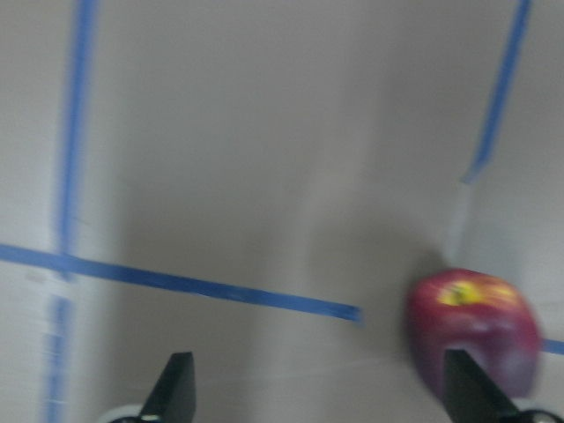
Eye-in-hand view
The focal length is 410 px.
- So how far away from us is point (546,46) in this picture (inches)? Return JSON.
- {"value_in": 10.1}
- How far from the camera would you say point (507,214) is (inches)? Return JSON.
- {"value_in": 10.9}
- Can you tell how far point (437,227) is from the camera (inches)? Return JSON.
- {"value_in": 10.7}
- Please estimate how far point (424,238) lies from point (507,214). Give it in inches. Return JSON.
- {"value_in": 2.3}
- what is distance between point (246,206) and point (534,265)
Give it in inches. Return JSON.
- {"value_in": 8.1}
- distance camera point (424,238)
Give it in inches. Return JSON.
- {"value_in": 10.7}
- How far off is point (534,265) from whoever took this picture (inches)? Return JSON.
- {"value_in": 11.2}
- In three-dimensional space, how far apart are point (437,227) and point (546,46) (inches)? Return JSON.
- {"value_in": 5.2}
